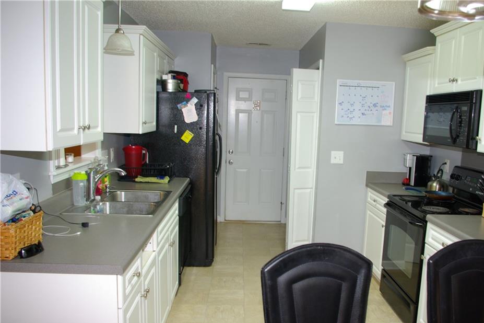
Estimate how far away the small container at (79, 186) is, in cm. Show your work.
Edge pixels: (79, 171), (79, 206)
Actual size ≈ 23.6 cm
Apparent size = 206 - 171 = 35 px
Focal length ≈ 400 px
Distance = focal length × actual size / apparent size = 400 × 23.6 / 35 = 269.7 cm
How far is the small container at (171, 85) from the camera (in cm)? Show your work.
Edge pixels: (161, 85), (181, 85)
Actual size ≈ 19.9 cm
Apparent size = 181 - 161 = 20 px
Distance = focal length × actual size / apparent size = 400 × 19.9 / 20 = 398.0 cm
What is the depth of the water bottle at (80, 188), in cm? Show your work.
Edge pixels: (79, 171), (79, 206)
Actual size ≈ 23.7 cm
Apparent size = 206 - 171 = 35 px
Distance = focal length × actual size / apparent size = 400 × 23.7 / 35 = 270.9 cm
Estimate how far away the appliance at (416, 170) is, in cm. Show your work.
Edge pixels: (417, 153), (417, 187)
Actual size ≈ 33.9 cm
Apparent size = 187 - 153 = 34 px
Distance = focal length × actual size / apparent size = 400 × 33.9 / 34 = 398.8 cm
